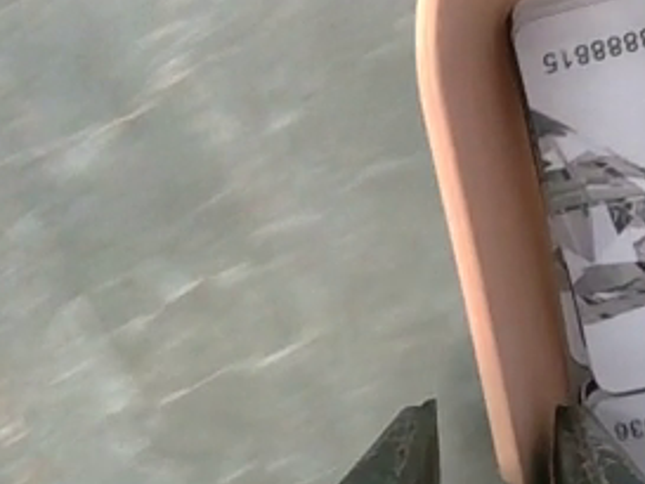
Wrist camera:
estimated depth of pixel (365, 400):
169 millimetres
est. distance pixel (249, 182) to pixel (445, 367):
43 millimetres
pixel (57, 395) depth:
184 millimetres
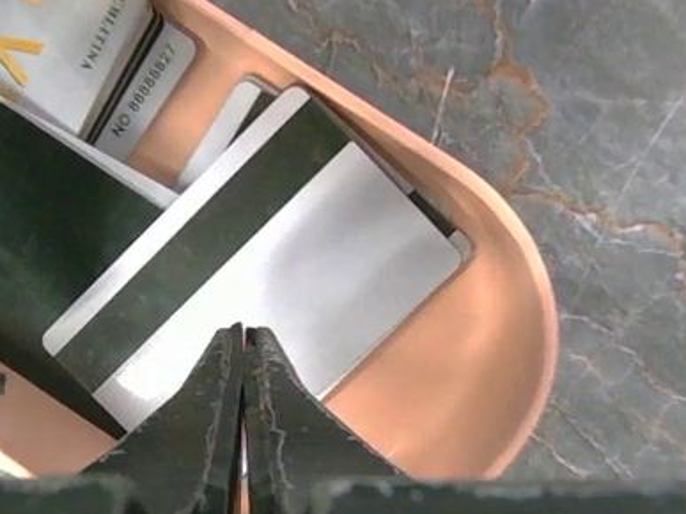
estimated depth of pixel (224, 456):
83 millimetres
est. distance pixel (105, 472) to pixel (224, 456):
13 millimetres
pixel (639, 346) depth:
182 millimetres
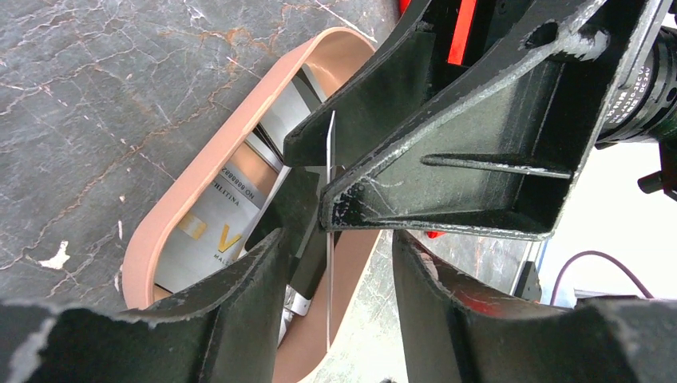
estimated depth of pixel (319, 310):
190 millimetres
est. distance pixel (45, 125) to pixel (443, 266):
152 millimetres
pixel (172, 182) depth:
162 millimetres
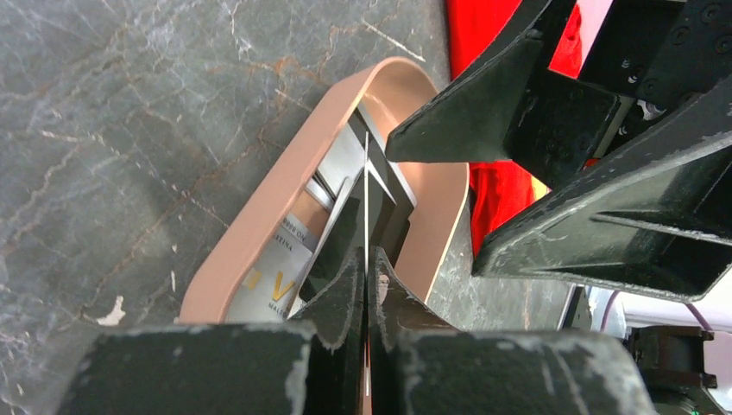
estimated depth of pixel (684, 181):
114 millimetres
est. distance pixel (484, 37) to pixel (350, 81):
191 millimetres
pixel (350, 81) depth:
190 millimetres
